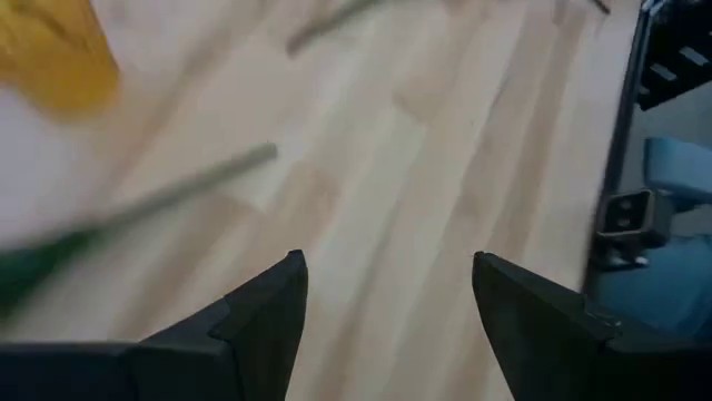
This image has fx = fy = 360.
> how much to move the arm left or right and up or down so it lines up with the yellow vase
I need it in inches. Round it.
left: 7, up: 2
> What is the depth gap between the gripper fingertips and the yellow vase, along the approach direction only? I need it in inches. Round it.
5
